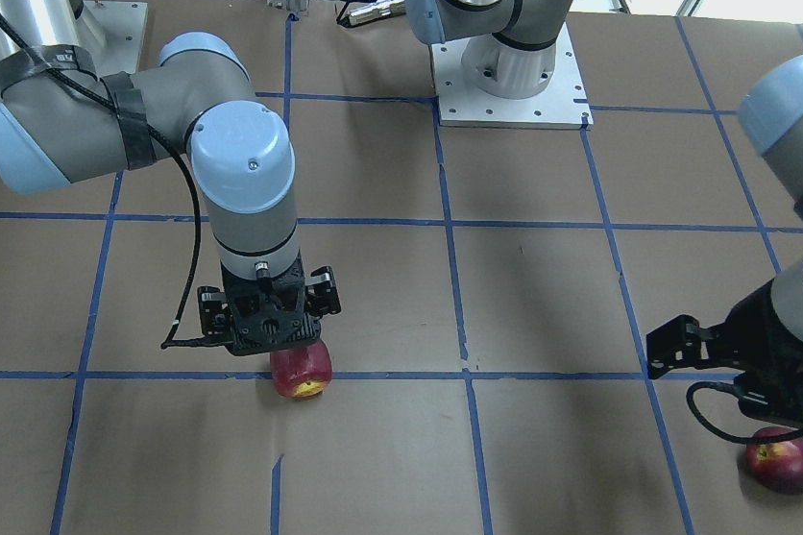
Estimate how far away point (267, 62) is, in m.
1.123
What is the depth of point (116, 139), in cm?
54.7
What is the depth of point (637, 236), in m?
0.987
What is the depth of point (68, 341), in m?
0.862
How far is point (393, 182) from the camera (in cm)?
101.4
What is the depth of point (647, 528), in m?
0.780
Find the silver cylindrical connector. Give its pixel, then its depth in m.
(392, 7), 1.167 m
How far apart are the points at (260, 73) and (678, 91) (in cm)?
71.0
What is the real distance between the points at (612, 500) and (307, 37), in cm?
85.9
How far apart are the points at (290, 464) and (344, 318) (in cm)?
20.6
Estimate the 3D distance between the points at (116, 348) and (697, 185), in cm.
89.3
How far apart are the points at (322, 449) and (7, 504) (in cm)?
36.5
